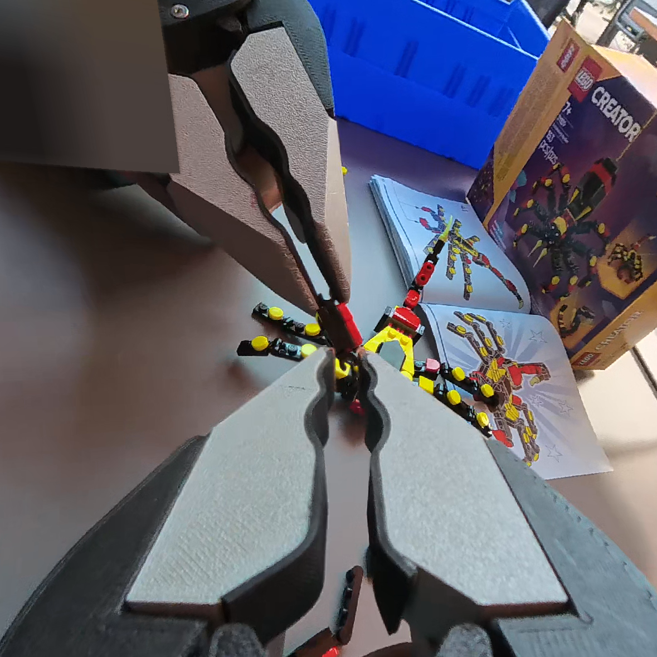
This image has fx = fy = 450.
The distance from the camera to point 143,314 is 23.5 cm.
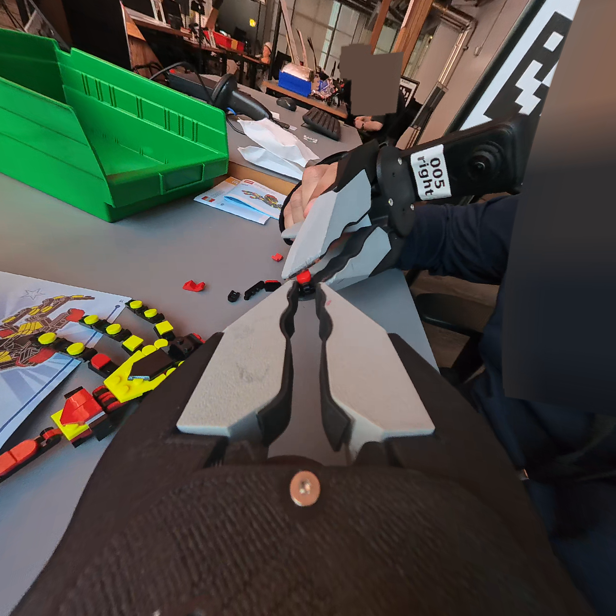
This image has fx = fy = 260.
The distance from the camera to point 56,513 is 11.7 cm.
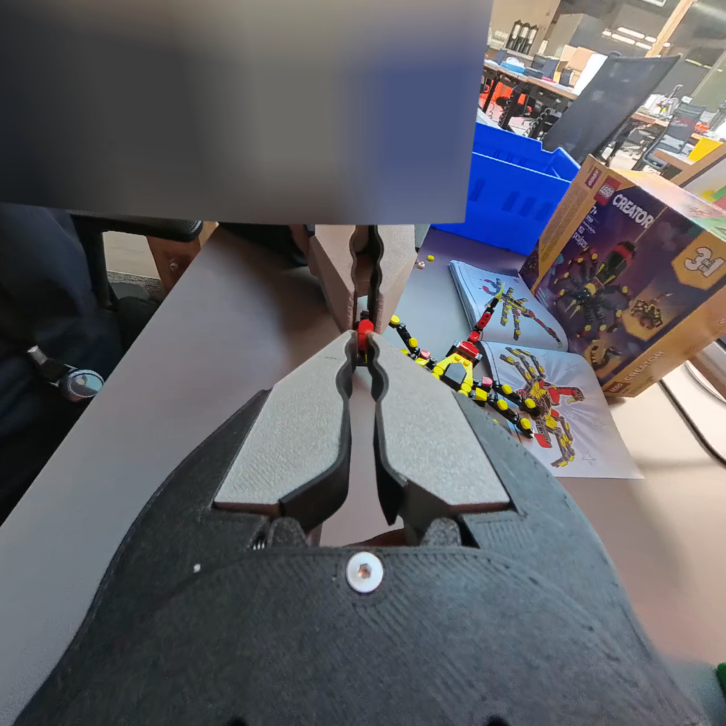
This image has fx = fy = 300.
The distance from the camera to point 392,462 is 7.3 cm.
